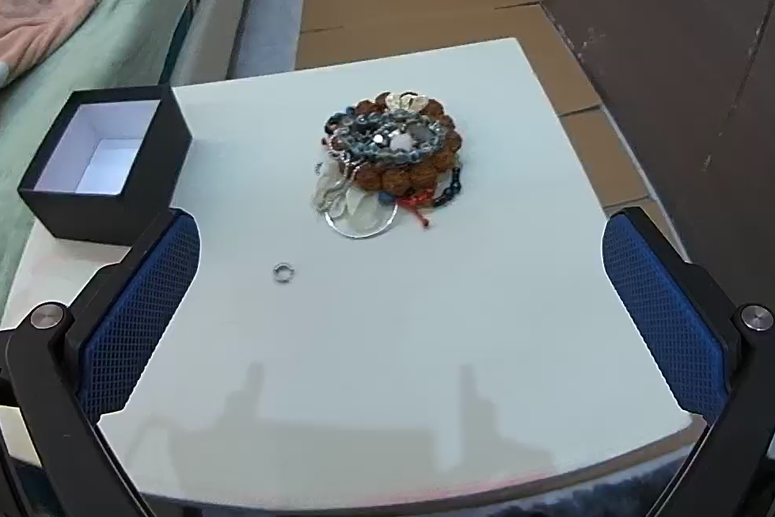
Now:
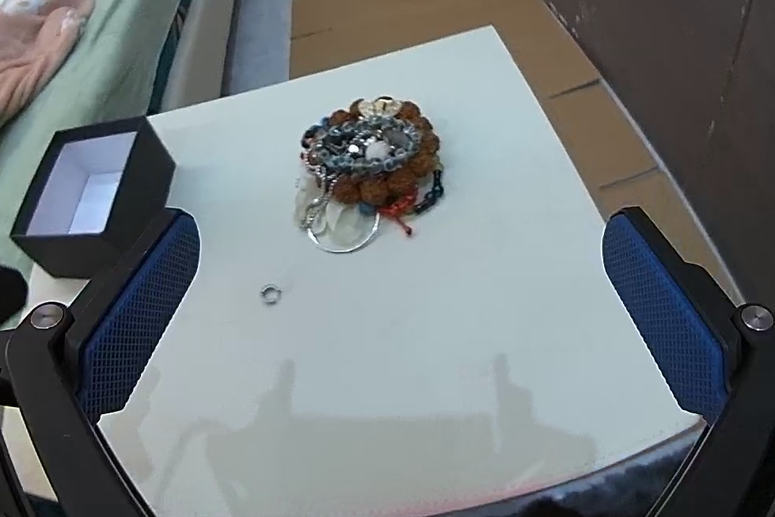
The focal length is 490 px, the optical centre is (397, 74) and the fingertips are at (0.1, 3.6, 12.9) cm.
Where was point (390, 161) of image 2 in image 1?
[415, 153]
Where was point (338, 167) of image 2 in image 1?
[363, 154]
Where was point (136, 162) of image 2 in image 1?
[157, 130]
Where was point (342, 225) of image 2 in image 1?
[361, 211]
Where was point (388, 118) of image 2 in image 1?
[413, 113]
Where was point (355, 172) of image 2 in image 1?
[379, 160]
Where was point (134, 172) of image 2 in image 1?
[154, 139]
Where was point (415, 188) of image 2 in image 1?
[435, 182]
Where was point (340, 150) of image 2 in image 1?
[365, 139]
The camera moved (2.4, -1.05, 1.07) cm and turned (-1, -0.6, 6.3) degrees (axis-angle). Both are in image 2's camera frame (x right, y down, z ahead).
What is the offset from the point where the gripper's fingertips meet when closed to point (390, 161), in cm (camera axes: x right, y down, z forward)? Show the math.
Same point in image 1: (415, 153)
Lens distortion: small
Without the rotation = (415, 153) rotated by (1, 0.6, -6.3) degrees = (428, 142)
Disparity in x = 428 − 390 = 38 px
Pixels from centre = 428 − 397 = 31 px
Depth = (focal length × move right − pixels from centre × move ahead) ÷ disparity = (490 × 2.4 − 31 × 1.07) ÷ 38 = (1176 − 33.17) ÷ 38 = 1142.83 ÷ 38 = 30.1 cm
Right of the camera = (x − centre x) × depth ÷ focal length = (390 − 397) × 30.1 ÷ 490 = -0.4 cm
Down from the camera = (y − centre y) × depth ÷ focal length = (161 − 74) × 30.1 ÷ 490 = 5.3 cm
From the fingertips = (right, down, depth) − fingertips = (-0.4, 5.3, 30.1) − (0.1, 3.6, 12.9) = (-0.5, 1.7, 17.2) cm
Is that point where the fingertips would close? no
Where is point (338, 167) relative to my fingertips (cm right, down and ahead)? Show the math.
Same point in image 1: (363, 154)
Lens distortion: small
Without the rotation = (363, 154) rotated by (1, 0.6, -6.3) degrees = (377, 148)
Disparity in x = 377 − 338 = 39 px
Pixels from centre = 377 − 397 = -20 px
Depth = (focal length × move right − pixels from centre × move ahead) ÷ disparity = (490 × 2.4 − (-20) × 1.07) ÷ 39 = (1176 − (-21.4)) ÷ 39 = 1197.4 ÷ 39 = 30.7 cm
Right of the camera = (x − centre x) × depth ÷ focal length = (338 − 397) × 30.7 ÷ 490 = -3.7 cm
Down from the camera = (y − centre y) × depth ÷ focal length = (167 − 74) × 30.7 ÷ 490 = 5.8 cm
From the fingertips = (right, down, depth) − fingertips = (-3.7, 5.8, 30.7) − (0.1, 3.6, 12.9) = (-3.8, 2.2, 17.8) cm
Is that point where the fingertips would close? no
